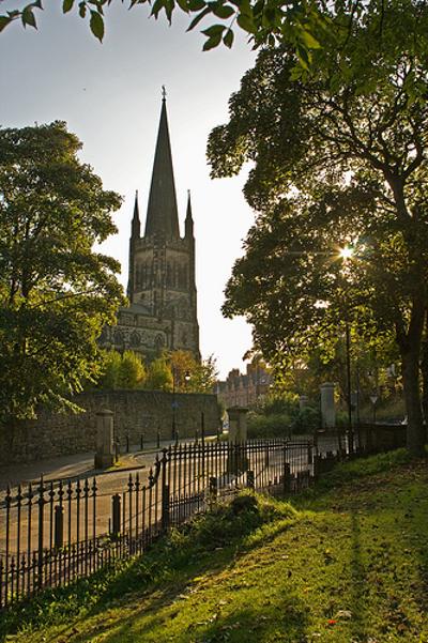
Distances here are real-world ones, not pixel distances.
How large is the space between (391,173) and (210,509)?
38.1 feet

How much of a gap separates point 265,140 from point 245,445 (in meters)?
8.58

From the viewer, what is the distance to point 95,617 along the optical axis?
5645 mm

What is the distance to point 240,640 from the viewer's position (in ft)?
13.8

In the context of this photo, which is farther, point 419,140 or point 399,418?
point 399,418

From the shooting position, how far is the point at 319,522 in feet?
27.5

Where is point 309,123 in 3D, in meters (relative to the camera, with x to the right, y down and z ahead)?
(2.67, -5.52, 15.38)

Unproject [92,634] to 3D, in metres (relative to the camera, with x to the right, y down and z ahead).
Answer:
(-1.11, 2.86, 5.03)

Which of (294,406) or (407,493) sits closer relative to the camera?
(407,493)

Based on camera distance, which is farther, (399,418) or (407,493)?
(399,418)

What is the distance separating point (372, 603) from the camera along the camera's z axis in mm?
4789

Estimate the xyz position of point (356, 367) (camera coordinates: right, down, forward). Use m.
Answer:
(10.05, 3.24, 38.81)

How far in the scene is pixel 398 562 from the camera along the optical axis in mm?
5934

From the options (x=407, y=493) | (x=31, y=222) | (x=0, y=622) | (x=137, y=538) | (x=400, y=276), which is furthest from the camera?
(x=31, y=222)

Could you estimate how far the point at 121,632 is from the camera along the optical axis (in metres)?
4.87

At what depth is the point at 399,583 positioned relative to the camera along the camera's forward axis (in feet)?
17.2

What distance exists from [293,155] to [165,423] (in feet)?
89.0

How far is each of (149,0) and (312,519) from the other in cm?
752

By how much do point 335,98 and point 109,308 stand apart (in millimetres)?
10339

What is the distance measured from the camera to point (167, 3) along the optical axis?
11.4ft

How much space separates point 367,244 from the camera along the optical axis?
14.6 m

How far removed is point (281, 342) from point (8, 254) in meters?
9.23

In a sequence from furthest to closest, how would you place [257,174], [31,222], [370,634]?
[31,222]
[257,174]
[370,634]
